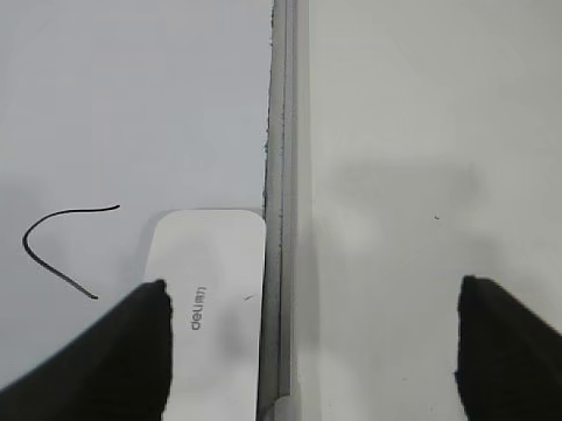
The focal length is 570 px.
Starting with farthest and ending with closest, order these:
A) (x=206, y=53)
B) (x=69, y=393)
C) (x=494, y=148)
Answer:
(x=206, y=53) > (x=494, y=148) > (x=69, y=393)

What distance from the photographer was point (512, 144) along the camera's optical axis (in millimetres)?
397

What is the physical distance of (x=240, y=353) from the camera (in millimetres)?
278

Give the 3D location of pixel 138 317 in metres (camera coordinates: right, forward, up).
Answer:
(-0.025, 0.102, -0.019)

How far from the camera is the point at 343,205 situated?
37.2cm

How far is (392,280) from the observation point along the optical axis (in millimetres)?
342

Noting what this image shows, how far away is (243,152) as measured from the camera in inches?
15.21

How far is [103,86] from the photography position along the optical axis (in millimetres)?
427

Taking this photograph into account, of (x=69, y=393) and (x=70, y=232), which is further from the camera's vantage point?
(x=70, y=232)

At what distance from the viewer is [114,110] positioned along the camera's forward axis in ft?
1.354

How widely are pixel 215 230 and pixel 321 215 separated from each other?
0.079 meters

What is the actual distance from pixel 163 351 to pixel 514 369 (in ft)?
0.214

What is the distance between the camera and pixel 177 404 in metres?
0.267

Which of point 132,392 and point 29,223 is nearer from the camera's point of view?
point 132,392

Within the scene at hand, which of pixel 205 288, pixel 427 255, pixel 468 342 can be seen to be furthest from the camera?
pixel 427 255

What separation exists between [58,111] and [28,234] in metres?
0.102

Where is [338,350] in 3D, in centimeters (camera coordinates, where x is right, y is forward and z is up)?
(3.2, 31.9, -7.8)

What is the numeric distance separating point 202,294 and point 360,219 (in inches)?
4.78

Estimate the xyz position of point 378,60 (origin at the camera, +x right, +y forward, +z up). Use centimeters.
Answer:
(7.7, 44.8, 12.0)

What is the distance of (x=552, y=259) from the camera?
1.132 ft

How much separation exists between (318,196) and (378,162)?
0.051m

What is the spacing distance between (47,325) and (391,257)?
0.199 meters

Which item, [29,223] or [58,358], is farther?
[29,223]
